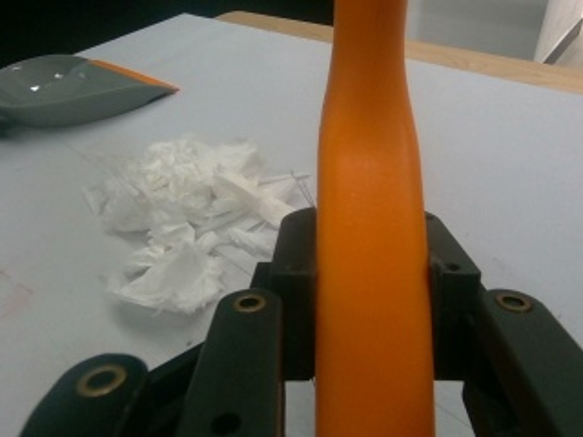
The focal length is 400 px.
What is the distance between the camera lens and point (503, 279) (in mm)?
195

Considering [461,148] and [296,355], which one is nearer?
[296,355]

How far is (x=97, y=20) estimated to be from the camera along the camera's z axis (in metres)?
0.63

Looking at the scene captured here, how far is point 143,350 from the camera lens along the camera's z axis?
0.20 meters

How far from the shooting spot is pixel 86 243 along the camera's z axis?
0.864 ft

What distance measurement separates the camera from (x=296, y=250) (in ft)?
0.28

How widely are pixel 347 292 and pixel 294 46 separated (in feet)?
1.50

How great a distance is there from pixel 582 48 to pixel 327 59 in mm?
1854

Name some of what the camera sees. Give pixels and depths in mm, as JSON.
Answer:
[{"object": "smooth orange plastic brush handle", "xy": [372, 182], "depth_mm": 83}, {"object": "orange lip", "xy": [135, 73], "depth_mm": 463}, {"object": "pale table", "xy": [554, 182], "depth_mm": 241}]

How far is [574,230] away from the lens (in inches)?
8.33

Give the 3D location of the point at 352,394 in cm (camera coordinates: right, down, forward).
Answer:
(1.1, 3.2, 7.0)

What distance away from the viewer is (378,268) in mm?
77

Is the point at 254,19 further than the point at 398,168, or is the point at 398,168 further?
the point at 254,19

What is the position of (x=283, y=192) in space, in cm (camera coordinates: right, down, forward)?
(-0.5, -1.8, 26.7)

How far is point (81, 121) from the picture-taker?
15.36 inches

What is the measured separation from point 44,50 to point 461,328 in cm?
71.6

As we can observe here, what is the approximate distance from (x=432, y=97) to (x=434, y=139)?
0.07 meters

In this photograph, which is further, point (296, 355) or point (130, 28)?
point (130, 28)
